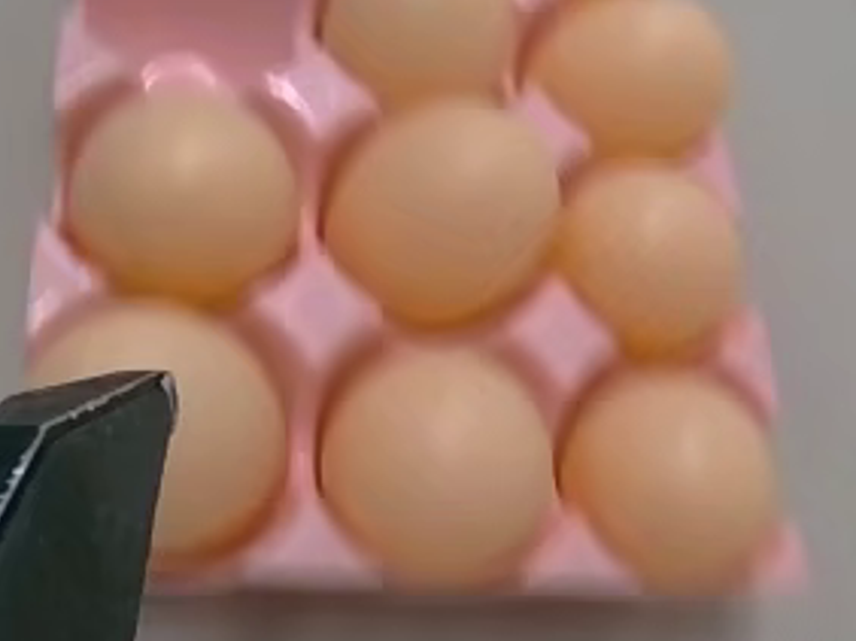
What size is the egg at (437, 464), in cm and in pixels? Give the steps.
True span: about 3.9 cm
Edges: (437, 350), (437, 584)
Span in pixels = 584 - 350 = 234 px
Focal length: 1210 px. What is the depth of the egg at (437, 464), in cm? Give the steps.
Depth = focal length * true span / span in pixels = 1210 * 3.9 / 234 = 20.2 cm
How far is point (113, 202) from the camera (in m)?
0.200
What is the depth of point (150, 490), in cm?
9.6
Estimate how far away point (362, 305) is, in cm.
21.4
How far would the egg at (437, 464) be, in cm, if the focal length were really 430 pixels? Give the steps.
Depth = focal length * true span / span in pixels = 430 * 3.9 / 234 = 7.2 cm
